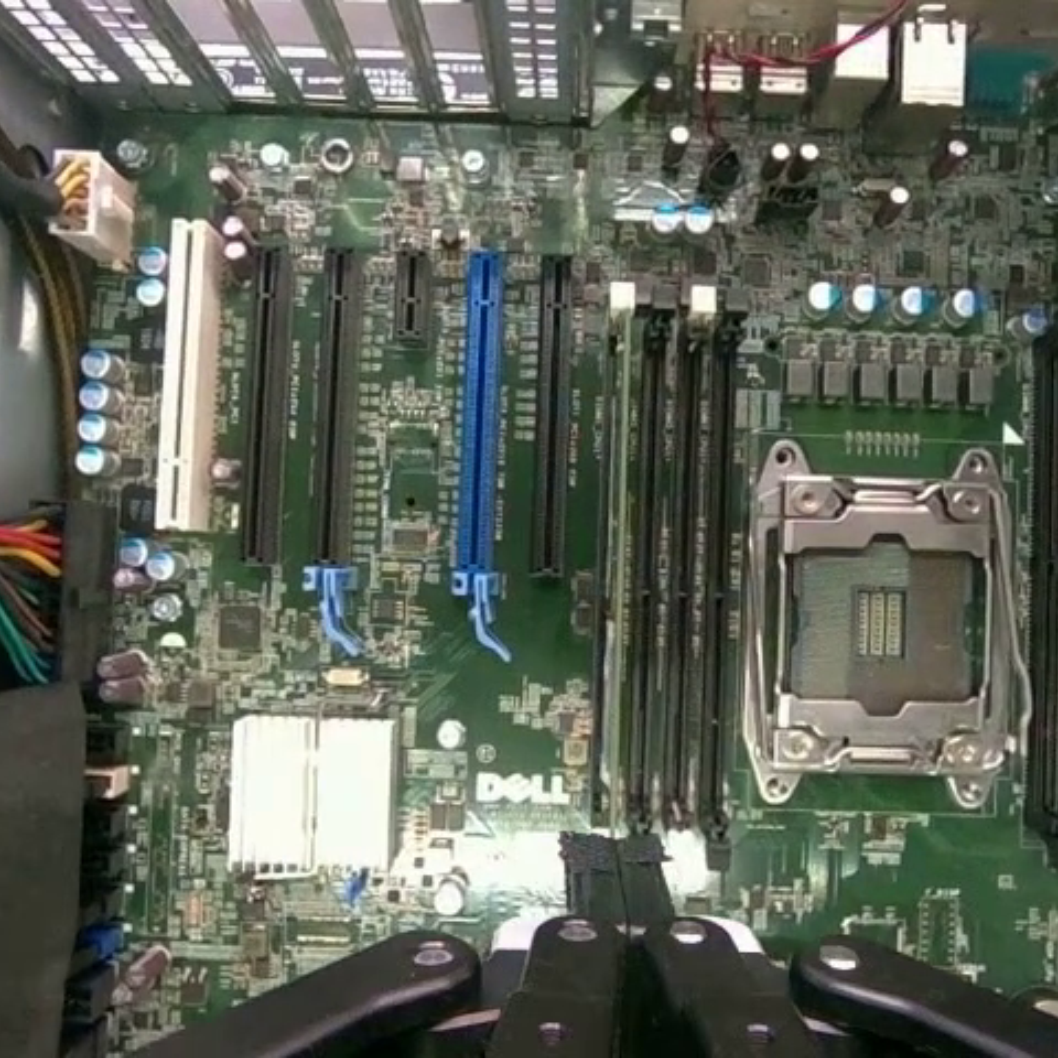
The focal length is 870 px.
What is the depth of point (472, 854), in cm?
24.7
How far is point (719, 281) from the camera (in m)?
0.25
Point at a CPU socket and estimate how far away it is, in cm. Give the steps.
Location: (884, 660)
Endpoints: (883, 771), (892, 478)
Size in pixels = √((892 − 883)² + (771 − 478)²) = 293 px
Physical size ≈ 8.3 cm
Depth = focal length × physical size / size in pixels = 870 × 8.3 / 293 = 24.6 cm
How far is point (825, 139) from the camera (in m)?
0.26
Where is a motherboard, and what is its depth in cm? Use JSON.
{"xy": [693, 474], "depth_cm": 25.0}
